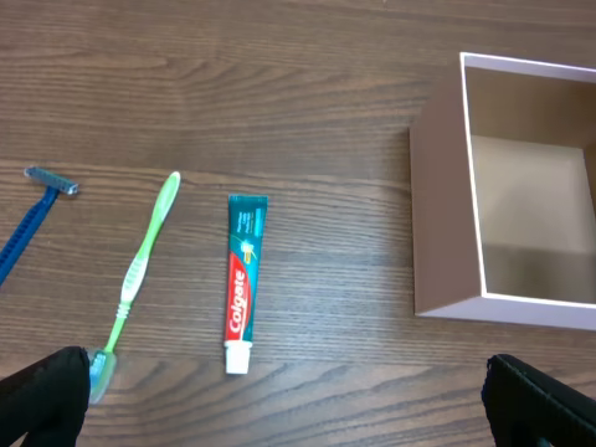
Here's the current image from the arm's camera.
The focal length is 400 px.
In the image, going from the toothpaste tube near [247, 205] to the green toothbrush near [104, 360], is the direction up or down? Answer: down
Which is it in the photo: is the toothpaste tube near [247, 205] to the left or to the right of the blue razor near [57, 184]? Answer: right
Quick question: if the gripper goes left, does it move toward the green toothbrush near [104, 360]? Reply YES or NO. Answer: YES.
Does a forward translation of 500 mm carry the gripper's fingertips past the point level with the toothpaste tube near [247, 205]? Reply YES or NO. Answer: YES.
